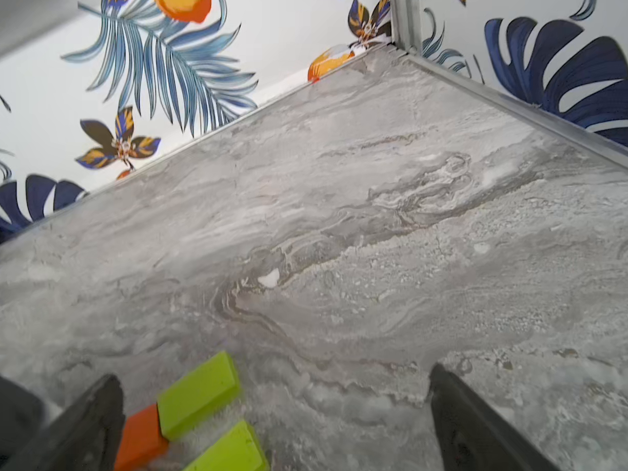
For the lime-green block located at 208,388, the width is 34 mm.
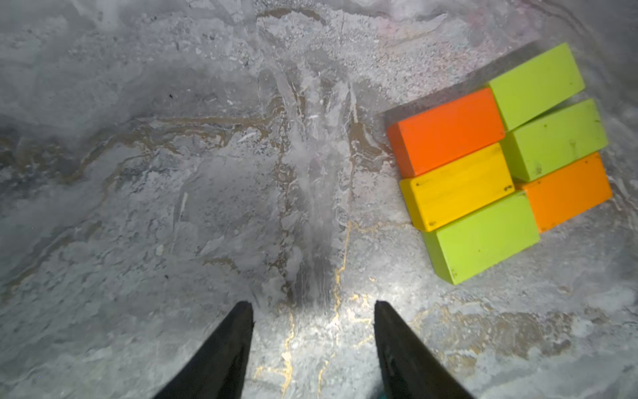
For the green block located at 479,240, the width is 30 mm.
